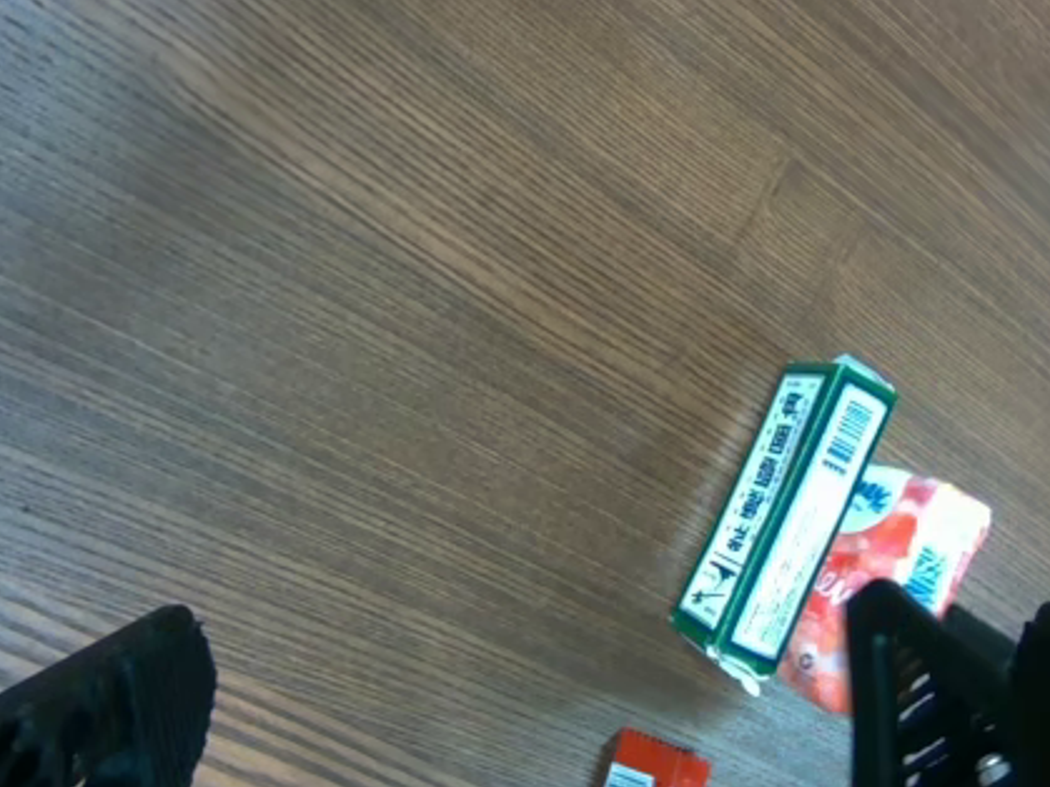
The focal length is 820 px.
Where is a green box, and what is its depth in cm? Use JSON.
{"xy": [735, 612], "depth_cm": 23.5}
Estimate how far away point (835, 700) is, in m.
0.231
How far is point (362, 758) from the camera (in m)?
0.228
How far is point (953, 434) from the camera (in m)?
0.307
